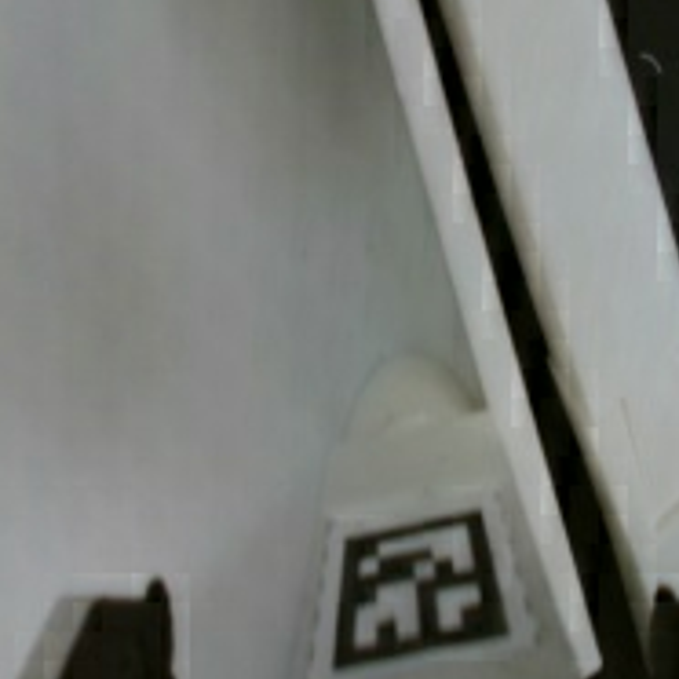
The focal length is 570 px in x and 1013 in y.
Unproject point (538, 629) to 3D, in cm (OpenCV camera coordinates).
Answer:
(2.2, 1.8, 6.3)

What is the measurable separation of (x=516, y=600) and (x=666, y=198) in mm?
81

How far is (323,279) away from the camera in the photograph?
0.129 meters

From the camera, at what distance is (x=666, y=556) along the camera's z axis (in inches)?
4.10

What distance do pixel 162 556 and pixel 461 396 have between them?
75 mm

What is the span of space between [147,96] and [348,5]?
0.045 metres

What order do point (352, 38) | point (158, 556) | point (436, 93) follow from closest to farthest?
point (436, 93) < point (352, 38) < point (158, 556)

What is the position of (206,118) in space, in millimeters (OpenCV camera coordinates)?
(-29, -27, 127)

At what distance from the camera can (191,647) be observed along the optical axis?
14.4cm

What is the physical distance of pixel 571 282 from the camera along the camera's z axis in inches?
3.90

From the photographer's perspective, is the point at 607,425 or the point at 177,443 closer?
the point at 607,425

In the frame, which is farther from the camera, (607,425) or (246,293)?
(246,293)

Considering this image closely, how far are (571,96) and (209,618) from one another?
0.105 m

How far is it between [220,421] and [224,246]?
0.023 m

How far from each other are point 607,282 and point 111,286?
104mm

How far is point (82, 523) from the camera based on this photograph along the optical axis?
142mm

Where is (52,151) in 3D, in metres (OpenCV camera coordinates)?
(-0.063, -0.023, 0.131)

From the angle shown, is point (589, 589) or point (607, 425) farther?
point (589, 589)

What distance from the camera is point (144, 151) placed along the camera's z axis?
12.9 cm

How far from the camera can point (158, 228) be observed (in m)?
0.131

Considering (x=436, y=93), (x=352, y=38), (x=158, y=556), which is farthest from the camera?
(x=158, y=556)

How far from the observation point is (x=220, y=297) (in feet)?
0.433

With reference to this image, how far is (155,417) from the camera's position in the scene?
0.450ft
